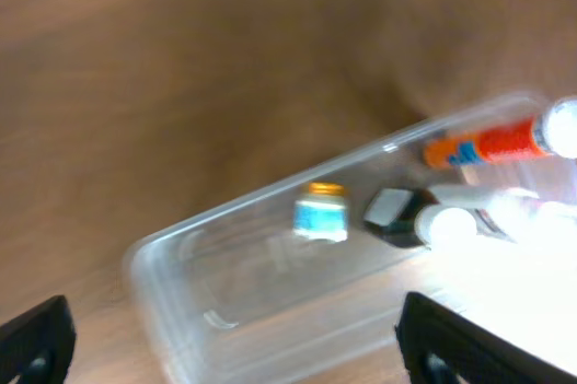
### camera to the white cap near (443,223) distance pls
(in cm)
22.5 centimetres.

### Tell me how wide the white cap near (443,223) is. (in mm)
23 millimetres.

